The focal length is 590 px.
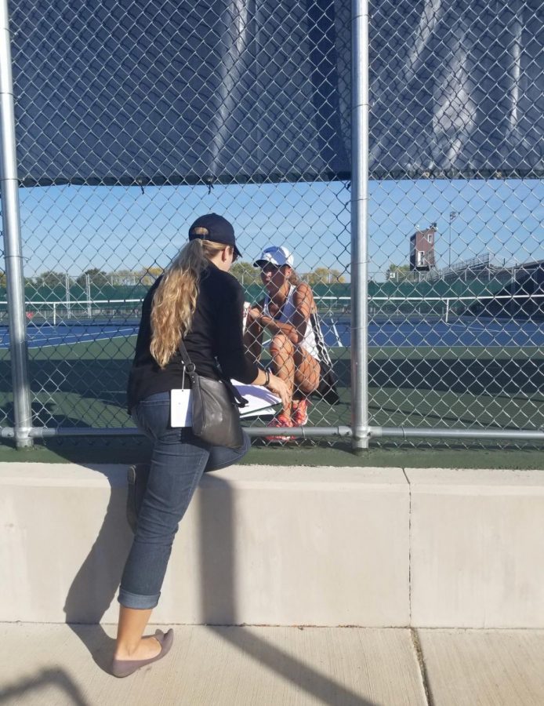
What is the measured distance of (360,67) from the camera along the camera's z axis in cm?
275

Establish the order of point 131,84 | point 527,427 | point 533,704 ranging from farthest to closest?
point 527,427 > point 131,84 > point 533,704

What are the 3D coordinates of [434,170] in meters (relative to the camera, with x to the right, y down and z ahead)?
(0.87, -0.97, 3.16)

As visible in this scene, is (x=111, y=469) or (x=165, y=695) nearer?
(x=165, y=695)

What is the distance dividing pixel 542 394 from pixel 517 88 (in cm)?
316

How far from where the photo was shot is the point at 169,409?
234 centimetres

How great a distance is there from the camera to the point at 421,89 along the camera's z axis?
10.1 feet

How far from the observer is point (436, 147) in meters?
3.14

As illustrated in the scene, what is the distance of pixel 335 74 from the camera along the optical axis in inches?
123

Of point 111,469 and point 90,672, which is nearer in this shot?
point 90,672

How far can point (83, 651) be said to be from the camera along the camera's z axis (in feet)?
8.50

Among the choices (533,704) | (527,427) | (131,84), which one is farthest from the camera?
(527,427)

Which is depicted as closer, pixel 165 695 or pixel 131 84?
pixel 165 695

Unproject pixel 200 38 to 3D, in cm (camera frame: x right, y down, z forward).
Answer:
(-38, -166, 313)

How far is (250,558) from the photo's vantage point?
8.96 ft

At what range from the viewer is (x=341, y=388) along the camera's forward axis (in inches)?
228

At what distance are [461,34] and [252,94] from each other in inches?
43.4

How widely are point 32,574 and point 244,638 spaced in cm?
105

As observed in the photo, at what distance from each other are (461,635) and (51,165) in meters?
3.21

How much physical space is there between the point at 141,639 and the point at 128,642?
0.33 feet

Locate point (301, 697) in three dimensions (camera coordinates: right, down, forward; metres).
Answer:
(0.11, 1.32, 2.26)

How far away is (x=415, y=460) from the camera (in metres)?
3.04

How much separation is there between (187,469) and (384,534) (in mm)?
963
